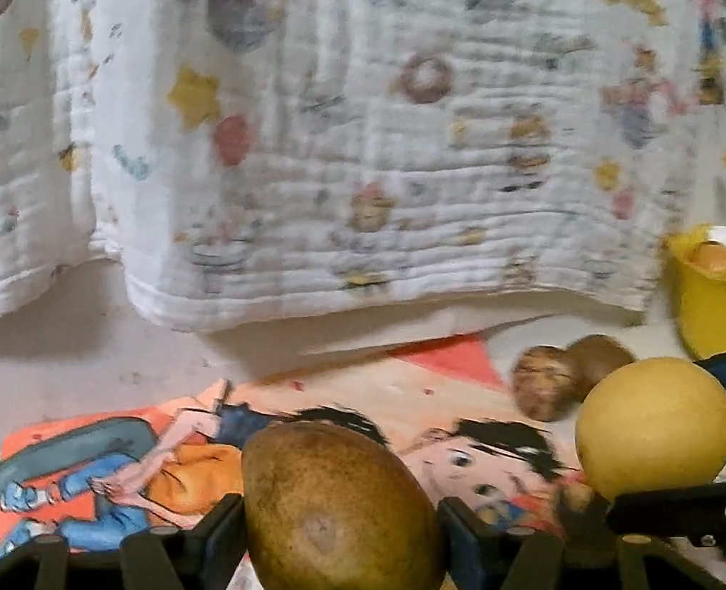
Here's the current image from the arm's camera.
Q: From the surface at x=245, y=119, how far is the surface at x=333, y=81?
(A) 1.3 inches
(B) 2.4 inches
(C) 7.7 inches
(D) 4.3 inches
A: B
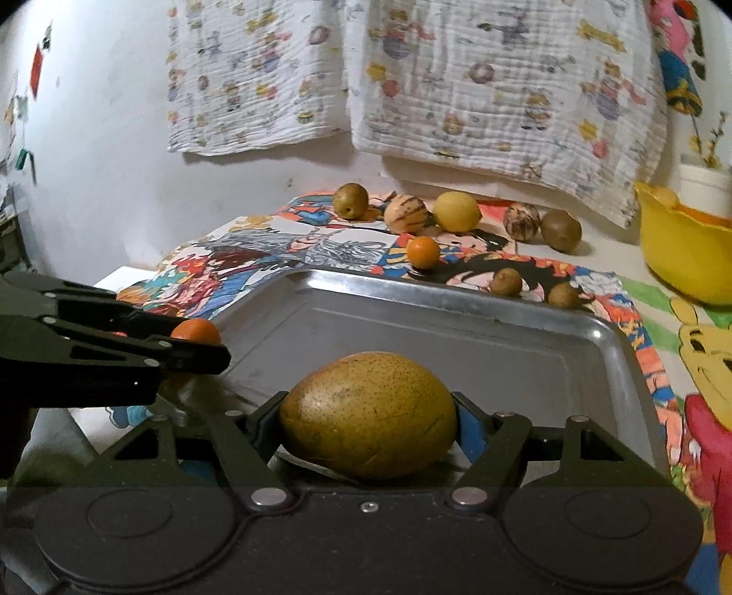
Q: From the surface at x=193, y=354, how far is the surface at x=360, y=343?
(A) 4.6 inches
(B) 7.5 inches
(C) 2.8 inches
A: A
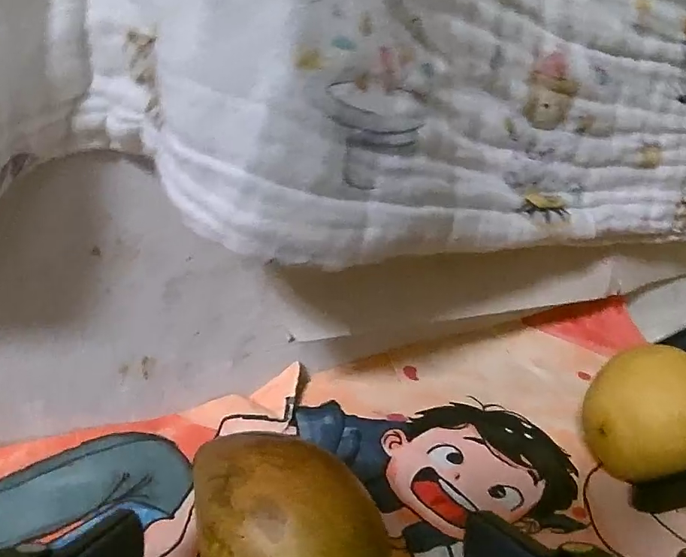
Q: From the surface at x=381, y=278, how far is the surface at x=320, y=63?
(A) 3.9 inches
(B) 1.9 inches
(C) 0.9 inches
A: A
